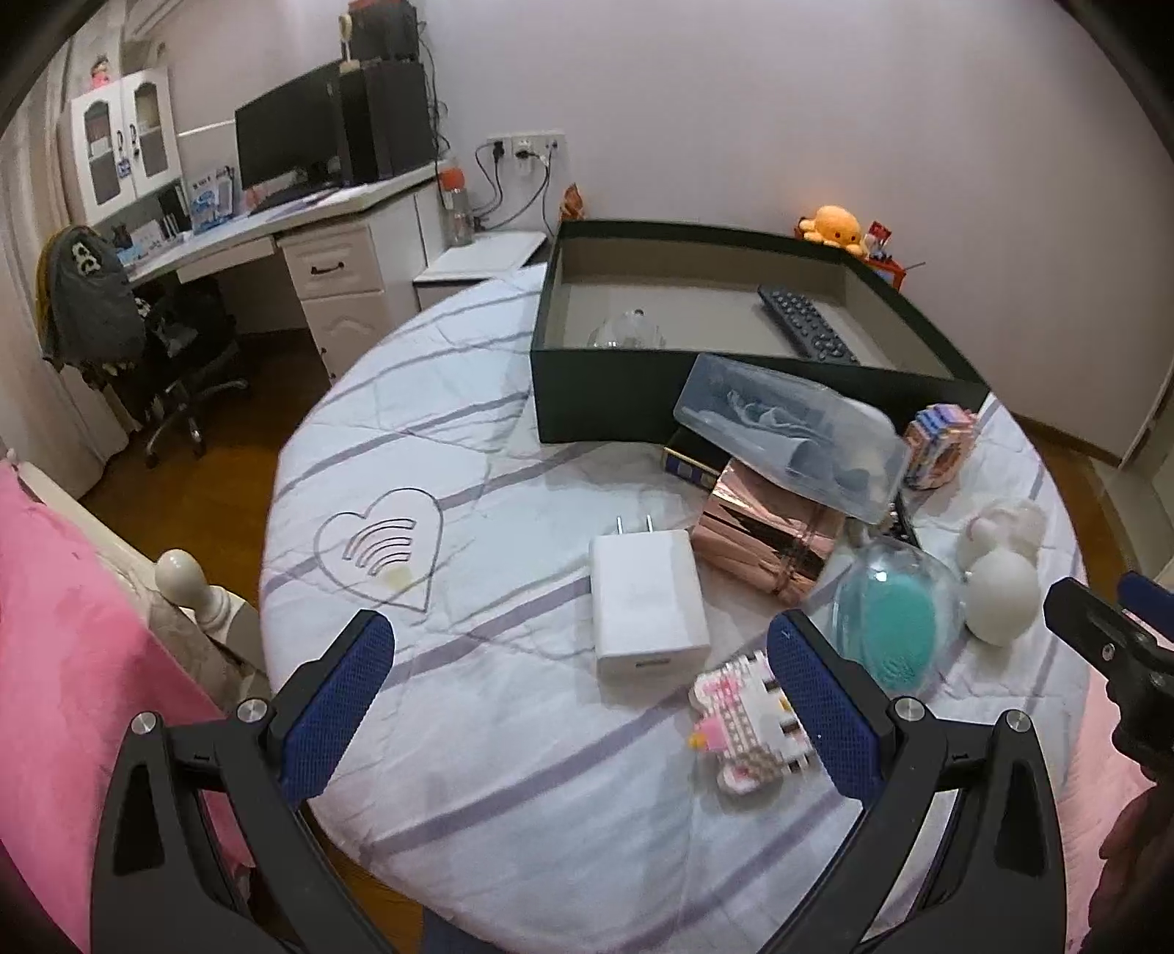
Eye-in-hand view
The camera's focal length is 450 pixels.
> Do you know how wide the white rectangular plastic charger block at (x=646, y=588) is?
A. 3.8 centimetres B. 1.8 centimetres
A
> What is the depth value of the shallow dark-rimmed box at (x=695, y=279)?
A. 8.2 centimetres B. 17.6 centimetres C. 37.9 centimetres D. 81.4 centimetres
C
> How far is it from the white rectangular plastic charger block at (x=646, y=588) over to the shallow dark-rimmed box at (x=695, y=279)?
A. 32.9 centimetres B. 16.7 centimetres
A
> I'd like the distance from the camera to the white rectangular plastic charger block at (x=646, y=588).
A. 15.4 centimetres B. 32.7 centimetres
A
